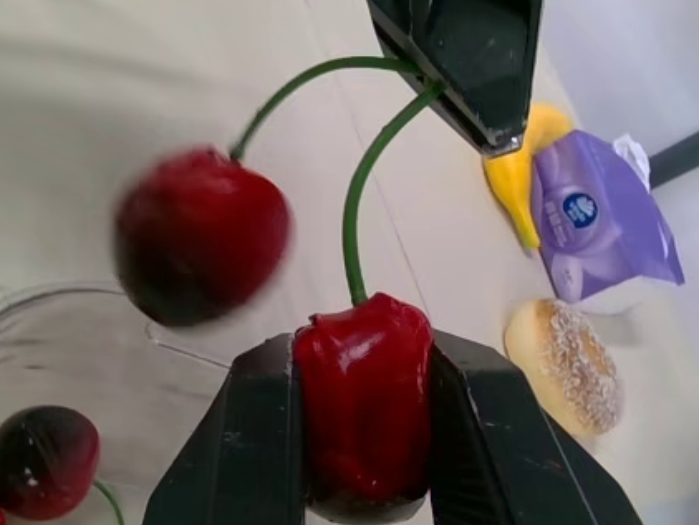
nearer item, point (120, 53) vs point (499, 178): point (120, 53)
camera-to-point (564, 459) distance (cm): 6.7
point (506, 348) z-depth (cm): 40.1
